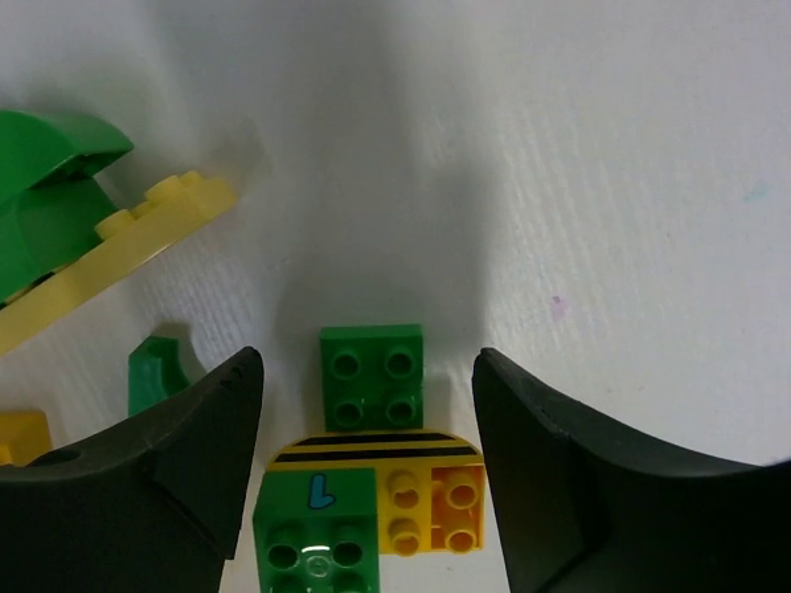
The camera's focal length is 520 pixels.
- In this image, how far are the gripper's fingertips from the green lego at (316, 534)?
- The green lego at (316, 534) is located 4.7 centimeters from the end effector's fingertips.
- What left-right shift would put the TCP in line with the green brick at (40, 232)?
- The horizontal offset in the image from the tool tip to the green brick at (40, 232) is 7.3 centimeters to the left.
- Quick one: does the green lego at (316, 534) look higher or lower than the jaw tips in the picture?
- In the picture, the green lego at (316, 534) appears lower than the jaw tips.
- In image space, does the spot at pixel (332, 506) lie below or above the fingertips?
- The spot at pixel (332, 506) appears below the fingertips in the photo.
